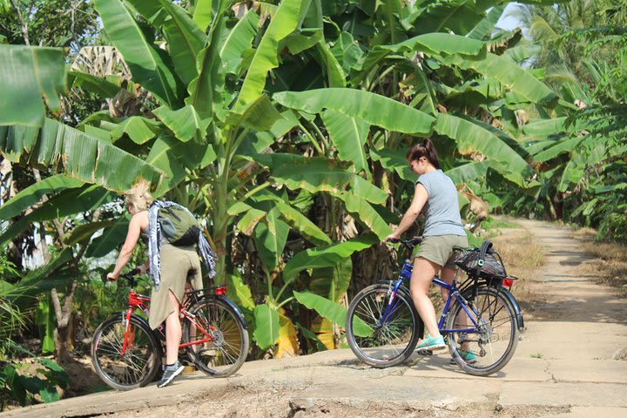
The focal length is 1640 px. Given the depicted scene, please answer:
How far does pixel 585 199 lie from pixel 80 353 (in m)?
48.6

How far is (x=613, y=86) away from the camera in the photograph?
24.2 m

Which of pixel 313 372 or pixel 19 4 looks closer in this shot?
pixel 313 372

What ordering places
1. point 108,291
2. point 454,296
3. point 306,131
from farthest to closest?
1. point 108,291
2. point 306,131
3. point 454,296

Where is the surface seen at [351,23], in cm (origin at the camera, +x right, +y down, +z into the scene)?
(55, -270, 2386)

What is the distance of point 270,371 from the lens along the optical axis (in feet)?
49.5

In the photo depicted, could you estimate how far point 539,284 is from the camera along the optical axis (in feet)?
106

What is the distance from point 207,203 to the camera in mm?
20031

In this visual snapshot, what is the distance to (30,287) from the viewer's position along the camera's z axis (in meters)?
18.9

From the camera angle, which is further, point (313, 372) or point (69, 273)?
point (69, 273)

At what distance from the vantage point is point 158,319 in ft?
48.1

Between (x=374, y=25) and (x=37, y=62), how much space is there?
1440 cm

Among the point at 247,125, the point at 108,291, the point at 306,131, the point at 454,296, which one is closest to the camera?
the point at 454,296

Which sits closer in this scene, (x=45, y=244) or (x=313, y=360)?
(x=313, y=360)

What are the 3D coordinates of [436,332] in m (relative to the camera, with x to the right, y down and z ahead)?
(1.04, 1.04, 13.83)

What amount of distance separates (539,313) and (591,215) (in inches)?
1655

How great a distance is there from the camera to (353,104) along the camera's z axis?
62.2 feet

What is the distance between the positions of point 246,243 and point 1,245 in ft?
14.9

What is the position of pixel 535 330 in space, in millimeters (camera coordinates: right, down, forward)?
(2526, 1379, 18625)

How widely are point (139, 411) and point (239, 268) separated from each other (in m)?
10.4

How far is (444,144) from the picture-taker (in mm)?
23141

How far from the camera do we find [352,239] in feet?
72.6

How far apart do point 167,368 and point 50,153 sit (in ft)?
7.37
